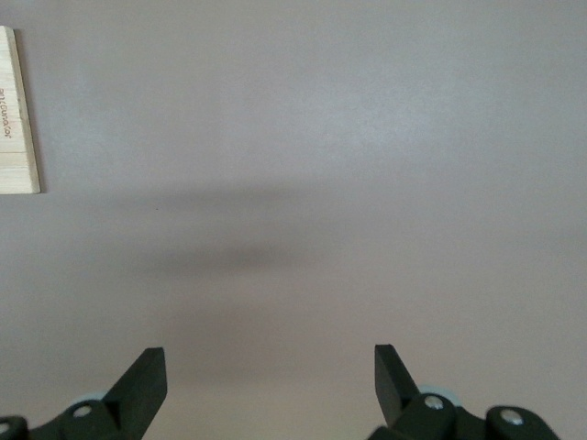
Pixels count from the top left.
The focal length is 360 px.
Operator: How far does point (538, 179) lie from the point of view of this shot?
(A) 52.3 cm (B) 73.8 cm
Robot: A
Operator: Which is at a greater distance from the camera, point (227, 32) or point (110, 281)?
(A) point (227, 32) (B) point (110, 281)
Robot: B
Operator: Estimate the true distance between point (315, 113) and point (290, 97).
(A) 2.4 cm (B) 4.4 cm
Robot: B
Operator: Find the real distance, not the image one, between point (227, 32) and point (335, 141).
(A) 2.8 cm (B) 5.5 cm (C) 21.8 cm (D) 11.0 cm
Robot: C
Operator: What distance is there between point (538, 179) and point (110, 281)?
(A) 69.2 cm (B) 33.2 cm (C) 144.3 cm
Robot: A
